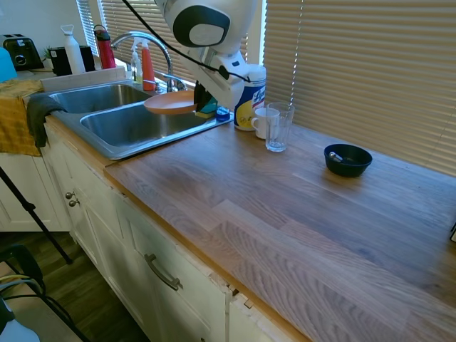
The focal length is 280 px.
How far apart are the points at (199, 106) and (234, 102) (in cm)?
13.3
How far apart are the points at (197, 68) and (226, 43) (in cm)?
13.2
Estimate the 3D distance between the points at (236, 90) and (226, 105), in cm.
5.0
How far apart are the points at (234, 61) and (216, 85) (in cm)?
7.5
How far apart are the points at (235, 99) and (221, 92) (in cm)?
3.8
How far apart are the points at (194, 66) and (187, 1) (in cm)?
21.4
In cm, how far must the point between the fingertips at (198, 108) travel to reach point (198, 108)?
2.0
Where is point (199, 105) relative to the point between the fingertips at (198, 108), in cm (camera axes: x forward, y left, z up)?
-2.7, -0.5, 0.2
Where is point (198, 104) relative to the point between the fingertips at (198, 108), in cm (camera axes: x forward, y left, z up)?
-2.8, -0.3, 0.6
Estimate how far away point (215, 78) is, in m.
0.67
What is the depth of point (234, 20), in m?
0.54
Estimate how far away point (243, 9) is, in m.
0.53
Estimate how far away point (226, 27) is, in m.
0.53
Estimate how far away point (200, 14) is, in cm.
49.3
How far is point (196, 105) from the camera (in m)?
0.77
